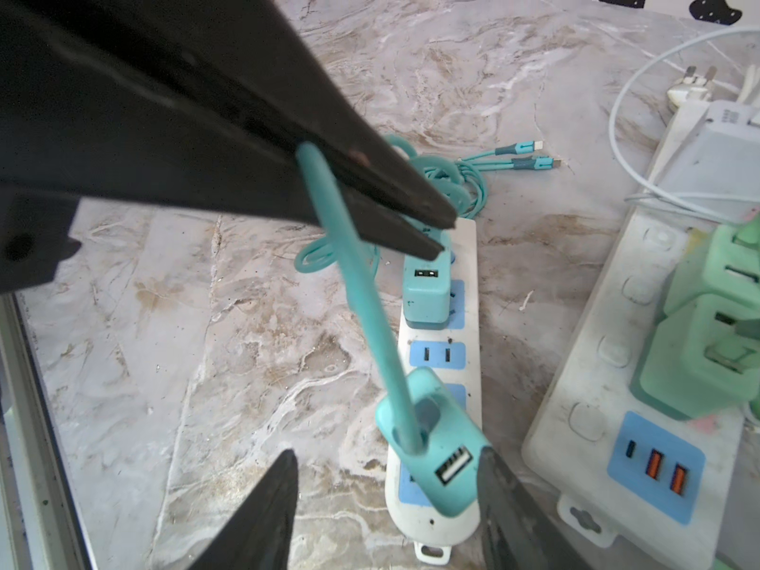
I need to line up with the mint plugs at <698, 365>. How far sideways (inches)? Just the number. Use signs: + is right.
+4.9
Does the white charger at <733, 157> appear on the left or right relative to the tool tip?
right
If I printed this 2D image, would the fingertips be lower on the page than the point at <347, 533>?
no
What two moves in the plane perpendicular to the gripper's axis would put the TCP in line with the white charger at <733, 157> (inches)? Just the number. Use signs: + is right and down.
(+7.5, -2.6)
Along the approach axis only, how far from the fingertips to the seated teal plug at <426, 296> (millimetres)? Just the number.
87
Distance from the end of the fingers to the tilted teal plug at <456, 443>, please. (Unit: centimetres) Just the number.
2.3
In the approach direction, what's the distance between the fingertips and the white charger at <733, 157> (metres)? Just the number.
0.126
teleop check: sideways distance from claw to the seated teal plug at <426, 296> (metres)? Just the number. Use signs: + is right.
+0.019
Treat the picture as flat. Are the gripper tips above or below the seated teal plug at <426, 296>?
below
